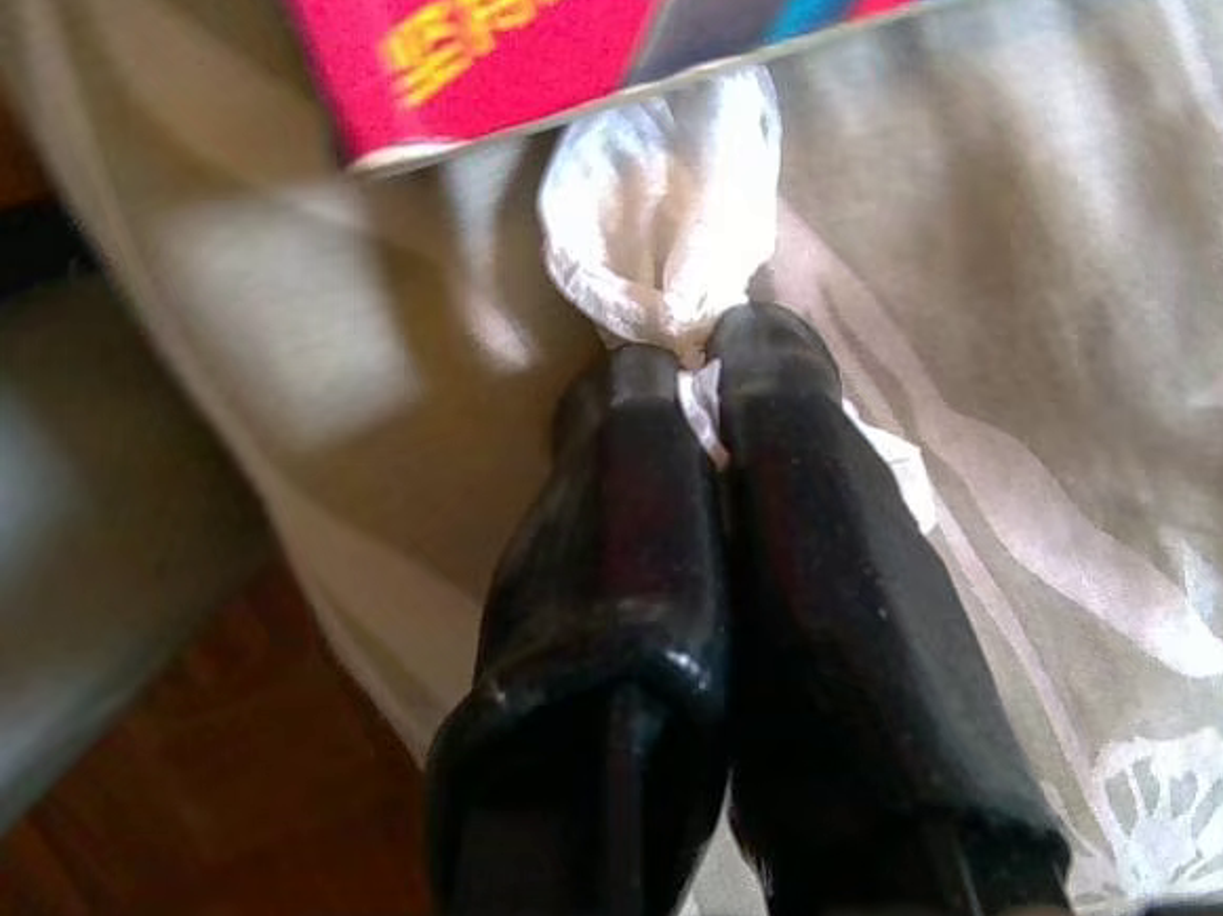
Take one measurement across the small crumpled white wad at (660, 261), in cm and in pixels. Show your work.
Physical span ~ 2.4 cm
Edge pixels: (546, 255), (761, 267)
Span in pixels = sqrt((761 - 546)**2 + (267 - 255)**2) = 215 px
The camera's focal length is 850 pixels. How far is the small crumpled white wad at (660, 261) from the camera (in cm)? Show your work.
Depth = focal length * physical span / span in pixels = 850 * 2.4 / 215 = 9.5 cm
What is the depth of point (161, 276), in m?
0.084
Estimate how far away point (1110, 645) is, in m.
0.114
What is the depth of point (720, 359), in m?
0.088
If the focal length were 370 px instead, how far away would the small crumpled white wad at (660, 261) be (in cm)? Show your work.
Depth = focal length * physical span / span in pixels = 370 * 2.4 / 215 = 4.1 cm
